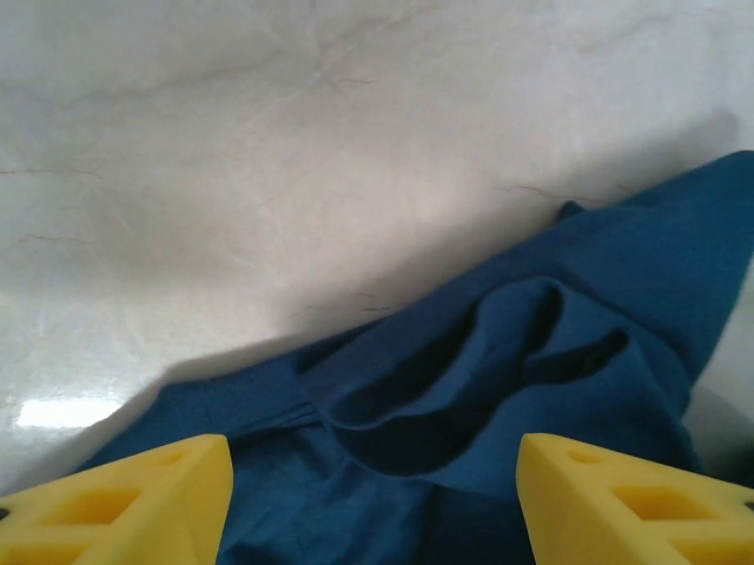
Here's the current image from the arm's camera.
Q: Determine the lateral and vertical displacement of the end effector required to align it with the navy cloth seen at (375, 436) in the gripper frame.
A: Right 0.001 metres, down 0.033 metres
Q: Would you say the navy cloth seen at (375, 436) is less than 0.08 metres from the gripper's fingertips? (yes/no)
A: Yes
